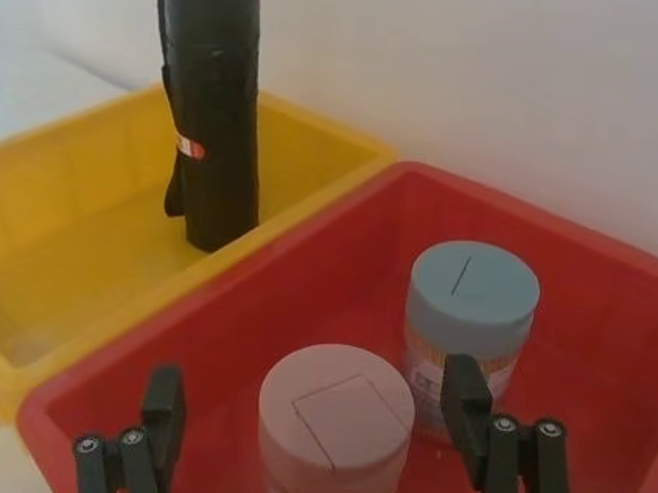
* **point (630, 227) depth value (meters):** 0.327
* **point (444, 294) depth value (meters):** 0.233
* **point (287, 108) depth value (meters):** 0.381
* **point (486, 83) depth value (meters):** 0.344
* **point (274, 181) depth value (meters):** 0.401
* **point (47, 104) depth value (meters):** 0.515
